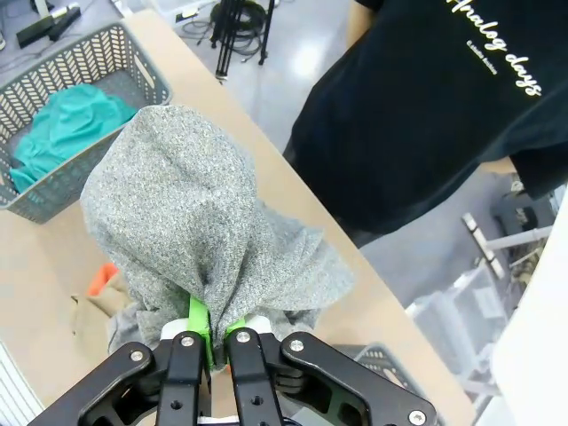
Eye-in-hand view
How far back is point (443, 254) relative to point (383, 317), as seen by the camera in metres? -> Something like 0.87 m.
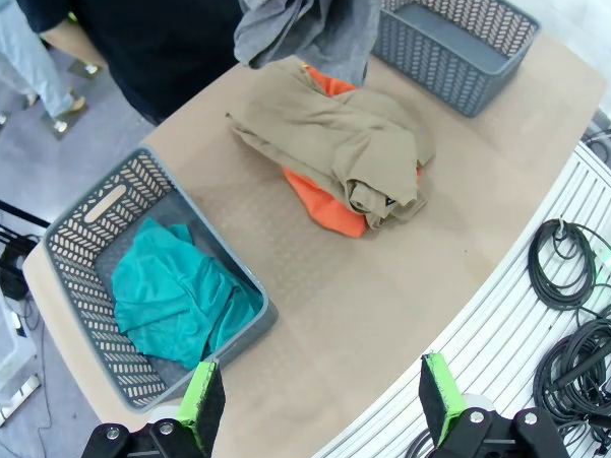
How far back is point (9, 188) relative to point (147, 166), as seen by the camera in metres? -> Something like 1.25 m.
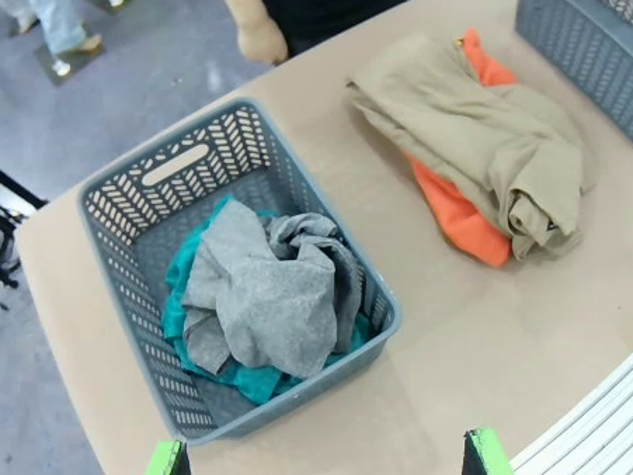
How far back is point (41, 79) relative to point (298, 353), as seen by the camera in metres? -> Something like 1.57 m.
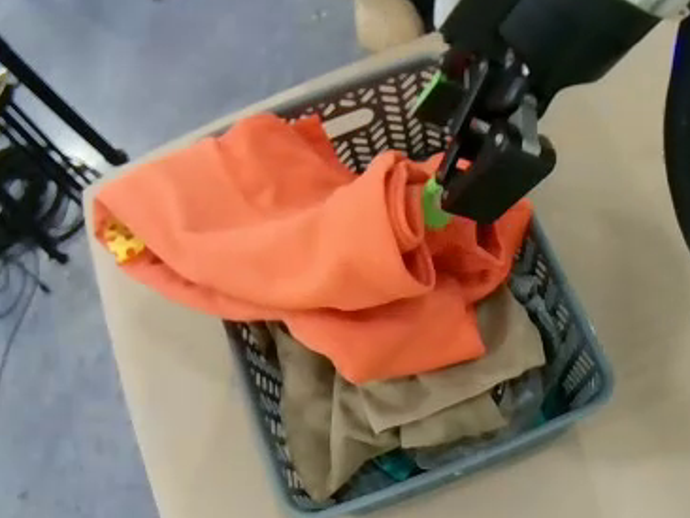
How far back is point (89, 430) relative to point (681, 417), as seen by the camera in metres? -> Something like 1.05 m.
